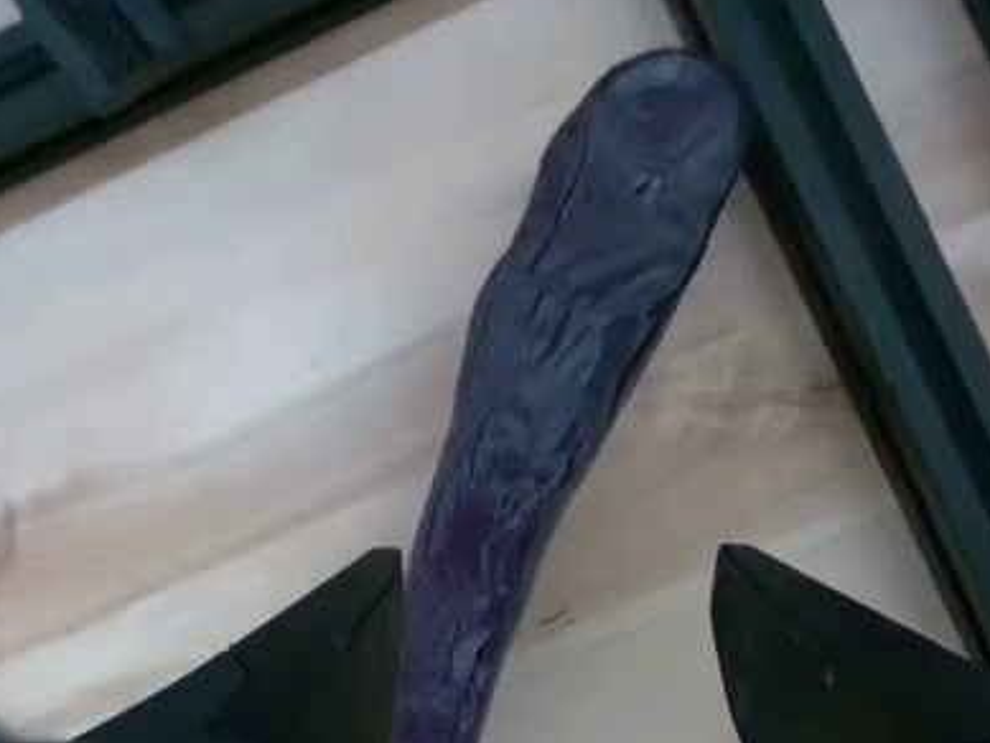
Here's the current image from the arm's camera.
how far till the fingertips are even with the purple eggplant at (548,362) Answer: 4.3 centimetres in the pointing direction.
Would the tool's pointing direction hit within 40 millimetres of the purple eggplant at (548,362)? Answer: Yes
